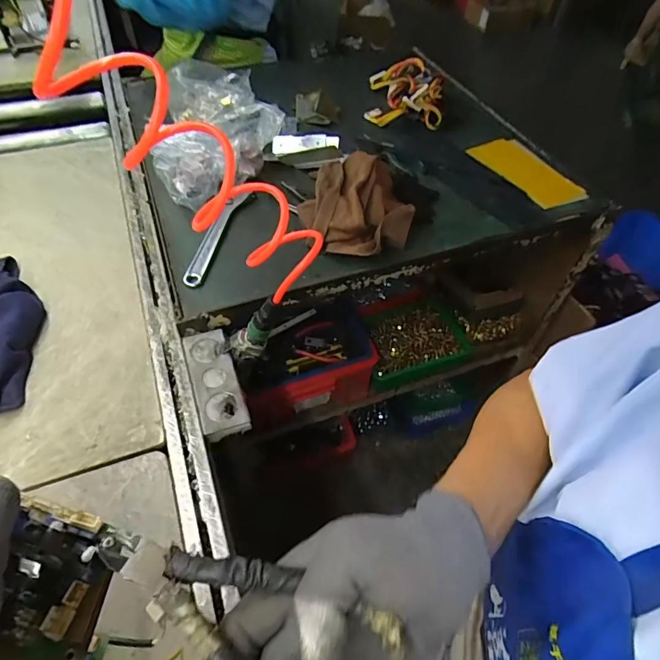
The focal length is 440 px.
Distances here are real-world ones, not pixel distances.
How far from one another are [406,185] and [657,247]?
108.1 cm

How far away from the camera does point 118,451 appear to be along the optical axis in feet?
1.636

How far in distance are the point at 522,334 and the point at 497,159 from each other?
16.00 inches

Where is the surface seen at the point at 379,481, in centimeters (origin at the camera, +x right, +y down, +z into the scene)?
(13.3, 40.2, 117.6)

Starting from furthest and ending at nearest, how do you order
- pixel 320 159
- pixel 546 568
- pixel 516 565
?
pixel 320 159 → pixel 516 565 → pixel 546 568

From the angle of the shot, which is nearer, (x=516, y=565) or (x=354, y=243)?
(x=516, y=565)

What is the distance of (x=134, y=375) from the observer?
562 mm

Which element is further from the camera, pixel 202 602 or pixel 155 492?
pixel 155 492

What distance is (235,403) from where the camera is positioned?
0.556 metres

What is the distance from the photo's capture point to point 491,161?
980 millimetres

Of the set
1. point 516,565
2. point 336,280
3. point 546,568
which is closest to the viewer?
point 546,568

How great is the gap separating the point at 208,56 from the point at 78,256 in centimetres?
92.5

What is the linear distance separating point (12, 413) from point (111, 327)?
152mm

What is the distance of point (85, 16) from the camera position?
1.291 metres

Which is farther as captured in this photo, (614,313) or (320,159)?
(614,313)

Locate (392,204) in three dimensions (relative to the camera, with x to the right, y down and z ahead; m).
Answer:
(0.109, -0.218, 0.769)

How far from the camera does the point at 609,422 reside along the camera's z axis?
0.267 m

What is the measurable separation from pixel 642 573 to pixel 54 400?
1.923 ft

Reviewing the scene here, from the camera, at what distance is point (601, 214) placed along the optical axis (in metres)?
0.794

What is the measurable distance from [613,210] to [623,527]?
73.5 cm

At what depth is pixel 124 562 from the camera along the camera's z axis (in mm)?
225

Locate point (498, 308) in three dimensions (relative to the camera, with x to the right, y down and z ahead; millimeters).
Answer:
(407, -51, 1064)

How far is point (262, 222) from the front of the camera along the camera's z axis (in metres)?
0.745
